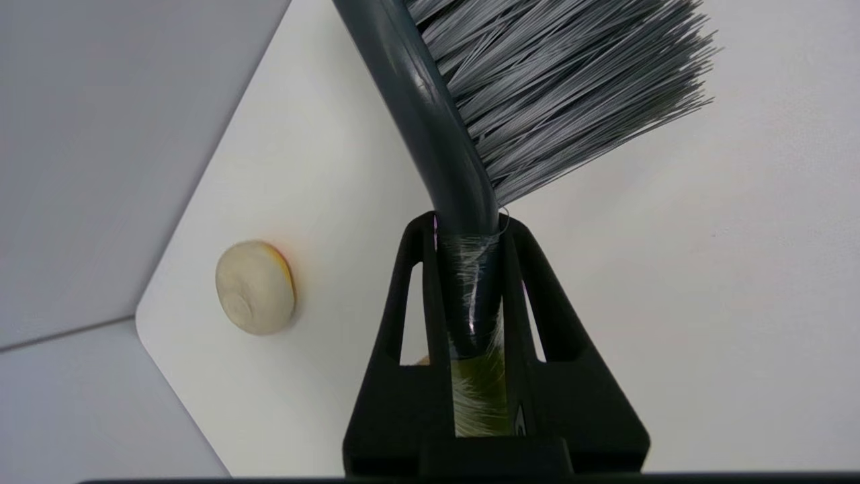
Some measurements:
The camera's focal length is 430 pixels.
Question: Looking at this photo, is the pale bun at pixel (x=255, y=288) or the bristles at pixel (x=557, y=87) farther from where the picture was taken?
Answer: the pale bun

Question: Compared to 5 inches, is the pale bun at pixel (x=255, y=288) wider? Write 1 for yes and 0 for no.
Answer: 0

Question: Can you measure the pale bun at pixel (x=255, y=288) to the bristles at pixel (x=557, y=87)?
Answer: about 25.5 centimetres

